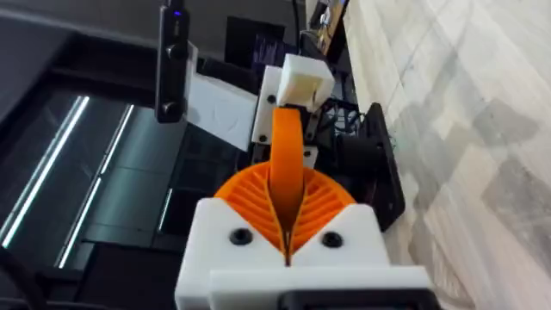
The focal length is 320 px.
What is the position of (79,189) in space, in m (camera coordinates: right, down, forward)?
(-2.012, 0.390, 3.174)

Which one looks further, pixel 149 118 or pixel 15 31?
pixel 149 118

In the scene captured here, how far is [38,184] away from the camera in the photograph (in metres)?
2.806

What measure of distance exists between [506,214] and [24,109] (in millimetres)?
3423

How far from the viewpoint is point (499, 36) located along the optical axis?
0.273 metres

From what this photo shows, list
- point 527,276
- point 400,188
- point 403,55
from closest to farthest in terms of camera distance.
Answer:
point 527,276
point 400,188
point 403,55

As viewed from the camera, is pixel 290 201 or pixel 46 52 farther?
pixel 46 52

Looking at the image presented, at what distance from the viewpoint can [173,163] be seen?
3.851 metres

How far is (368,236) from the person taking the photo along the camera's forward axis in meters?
0.121

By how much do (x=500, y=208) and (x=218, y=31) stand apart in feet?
10.524

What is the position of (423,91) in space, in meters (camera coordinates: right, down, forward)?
(0.174, -0.071, 0.381)

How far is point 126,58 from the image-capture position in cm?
319.3

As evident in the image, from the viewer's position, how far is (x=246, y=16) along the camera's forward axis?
2.974 m

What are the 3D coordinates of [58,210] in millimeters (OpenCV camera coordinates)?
(-2058, 561, 2929)

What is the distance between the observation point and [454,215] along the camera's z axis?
29.1 centimetres

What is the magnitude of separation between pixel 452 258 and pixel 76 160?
11.979ft

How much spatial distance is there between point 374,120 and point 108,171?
375.7 cm

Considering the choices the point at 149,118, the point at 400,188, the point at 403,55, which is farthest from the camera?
the point at 149,118

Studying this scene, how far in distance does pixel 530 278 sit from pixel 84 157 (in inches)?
149.43

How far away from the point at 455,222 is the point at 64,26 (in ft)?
12.775

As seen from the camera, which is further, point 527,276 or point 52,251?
point 52,251

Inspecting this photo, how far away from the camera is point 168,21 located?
1.025 ft

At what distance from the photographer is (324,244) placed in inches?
4.56
